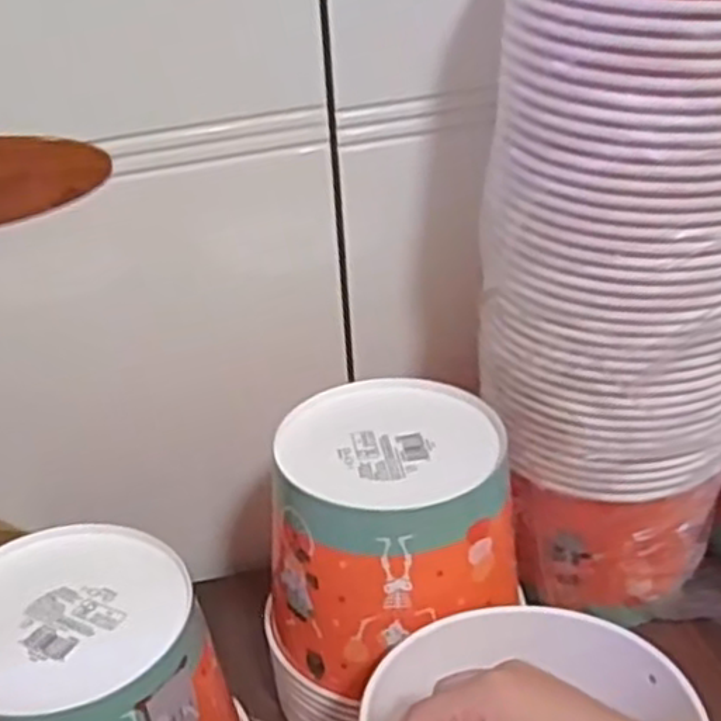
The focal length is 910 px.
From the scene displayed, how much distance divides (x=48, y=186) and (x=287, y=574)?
0.864 ft

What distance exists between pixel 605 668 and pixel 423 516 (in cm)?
12.4

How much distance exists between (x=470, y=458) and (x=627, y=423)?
3.67 inches

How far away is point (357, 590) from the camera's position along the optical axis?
0.48 m

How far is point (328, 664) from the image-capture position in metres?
0.51

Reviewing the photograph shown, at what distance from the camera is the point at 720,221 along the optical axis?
1.522ft

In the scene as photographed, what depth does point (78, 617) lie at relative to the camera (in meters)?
0.45

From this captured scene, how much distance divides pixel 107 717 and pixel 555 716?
7.91 inches

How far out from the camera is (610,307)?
496 millimetres

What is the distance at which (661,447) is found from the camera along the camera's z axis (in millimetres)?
528

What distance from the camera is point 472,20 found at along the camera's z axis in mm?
569

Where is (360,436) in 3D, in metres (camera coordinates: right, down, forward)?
(0.000, 0.047, 0.535)

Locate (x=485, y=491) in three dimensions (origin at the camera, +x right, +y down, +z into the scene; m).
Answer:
(0.068, 0.073, 0.493)

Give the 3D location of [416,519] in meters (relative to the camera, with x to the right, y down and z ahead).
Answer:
(0.029, 0.083, 0.463)

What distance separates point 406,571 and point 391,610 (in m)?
0.03

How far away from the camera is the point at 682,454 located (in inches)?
21.23

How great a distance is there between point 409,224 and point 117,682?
1.152ft

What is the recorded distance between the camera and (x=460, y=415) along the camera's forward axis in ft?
1.78
